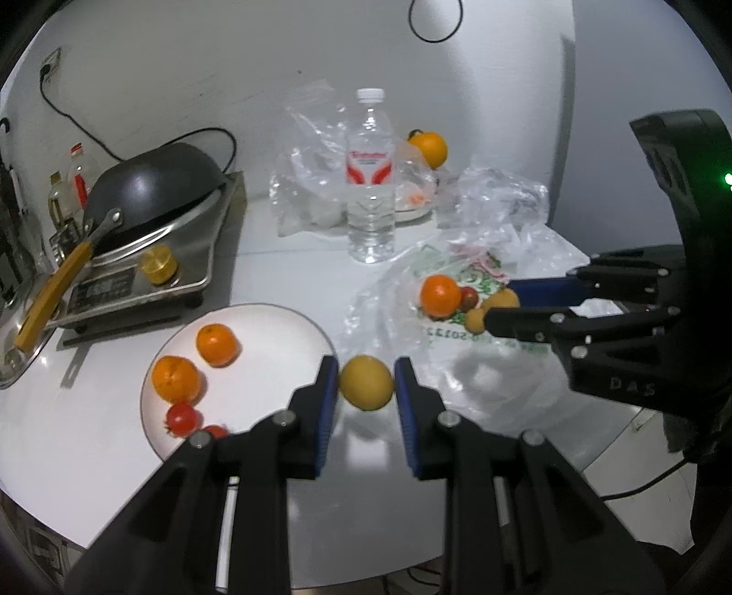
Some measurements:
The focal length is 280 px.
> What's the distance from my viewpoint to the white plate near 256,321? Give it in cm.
26.0 centimetres.
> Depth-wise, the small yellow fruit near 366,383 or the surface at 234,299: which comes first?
The small yellow fruit near 366,383.
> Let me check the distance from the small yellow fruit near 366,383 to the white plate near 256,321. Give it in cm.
18.1 centimetres.
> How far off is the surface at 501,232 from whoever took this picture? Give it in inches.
12.2 inches.
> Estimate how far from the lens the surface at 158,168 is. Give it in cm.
31.2 centimetres.
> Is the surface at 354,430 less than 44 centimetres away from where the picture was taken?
Yes.
